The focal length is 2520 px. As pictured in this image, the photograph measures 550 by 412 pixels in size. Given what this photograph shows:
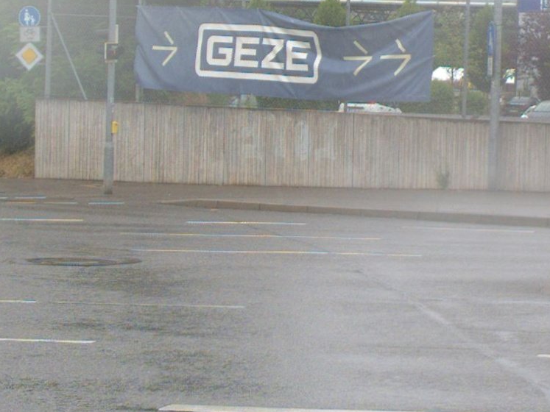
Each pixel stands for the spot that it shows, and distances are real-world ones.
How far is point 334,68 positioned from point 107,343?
27.2 m

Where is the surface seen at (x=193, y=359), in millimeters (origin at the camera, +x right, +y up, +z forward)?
(-489, -911, 15145)

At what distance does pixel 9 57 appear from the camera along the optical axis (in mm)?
53788

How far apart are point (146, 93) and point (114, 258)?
25.4m

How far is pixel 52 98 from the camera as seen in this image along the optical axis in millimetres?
49615

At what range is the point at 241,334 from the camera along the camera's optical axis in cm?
1616

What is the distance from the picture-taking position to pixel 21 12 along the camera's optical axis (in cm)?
5411

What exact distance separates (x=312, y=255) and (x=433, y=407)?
42.8 feet

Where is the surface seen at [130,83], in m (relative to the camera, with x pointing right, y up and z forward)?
(-2.83, 2.38, 49.38)

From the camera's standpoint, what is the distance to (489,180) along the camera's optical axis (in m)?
40.6

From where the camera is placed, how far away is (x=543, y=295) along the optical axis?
20373 mm

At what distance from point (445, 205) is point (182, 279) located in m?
14.0

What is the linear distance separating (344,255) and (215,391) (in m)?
12.4

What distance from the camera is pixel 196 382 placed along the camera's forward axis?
1376 centimetres

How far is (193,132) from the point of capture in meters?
45.2

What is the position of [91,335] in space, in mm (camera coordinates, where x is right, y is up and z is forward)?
(-1205, -847, 16588)

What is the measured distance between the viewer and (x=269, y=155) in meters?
43.8

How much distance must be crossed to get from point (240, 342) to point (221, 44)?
1137 inches
